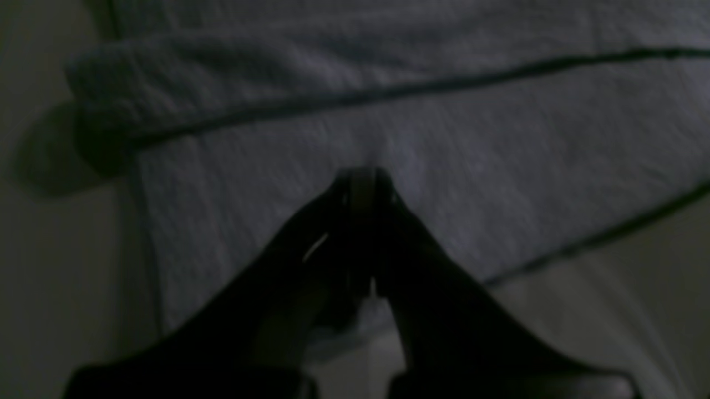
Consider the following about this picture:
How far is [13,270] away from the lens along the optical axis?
0.117 metres

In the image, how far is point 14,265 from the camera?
11.8 centimetres

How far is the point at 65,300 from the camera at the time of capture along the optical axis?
11.9cm

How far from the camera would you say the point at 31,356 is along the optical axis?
115 mm

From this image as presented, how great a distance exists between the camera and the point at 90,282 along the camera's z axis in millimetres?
121

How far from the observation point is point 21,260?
118 millimetres

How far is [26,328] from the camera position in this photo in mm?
116

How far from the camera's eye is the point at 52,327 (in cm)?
11.7

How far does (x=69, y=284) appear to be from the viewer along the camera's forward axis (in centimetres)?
12.0
